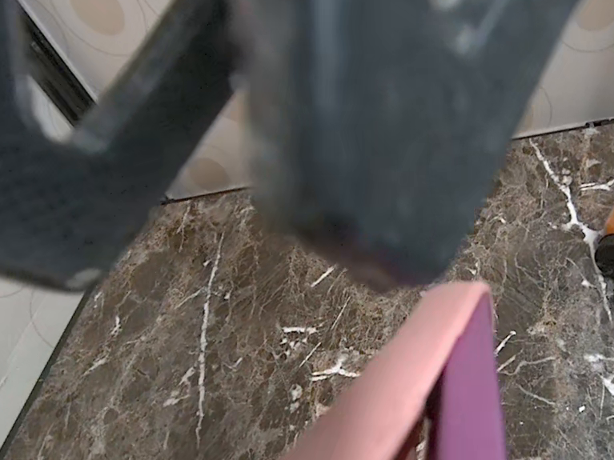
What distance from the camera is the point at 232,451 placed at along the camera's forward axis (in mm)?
495

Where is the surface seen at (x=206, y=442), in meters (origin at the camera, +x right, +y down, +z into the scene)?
(-0.089, 0.184, 0.516)

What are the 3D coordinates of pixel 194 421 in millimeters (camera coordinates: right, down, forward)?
(-102, 172, 540)

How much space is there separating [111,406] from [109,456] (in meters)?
0.058

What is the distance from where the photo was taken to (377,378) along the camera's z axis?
71 millimetres

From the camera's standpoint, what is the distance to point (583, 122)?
0.664 metres

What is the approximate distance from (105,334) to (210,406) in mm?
198

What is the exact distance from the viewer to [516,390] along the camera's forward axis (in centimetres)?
40.6

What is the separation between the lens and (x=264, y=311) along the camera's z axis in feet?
1.974

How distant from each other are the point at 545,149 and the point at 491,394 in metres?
0.589

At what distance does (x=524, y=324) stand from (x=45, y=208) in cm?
44.3

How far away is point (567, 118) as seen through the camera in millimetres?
664

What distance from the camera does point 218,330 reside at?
61.4 centimetres

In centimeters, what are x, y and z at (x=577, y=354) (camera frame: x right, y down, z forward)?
(22.3, 9.4, 40.2)

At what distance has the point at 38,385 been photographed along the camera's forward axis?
676 mm

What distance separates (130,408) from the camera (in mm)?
590
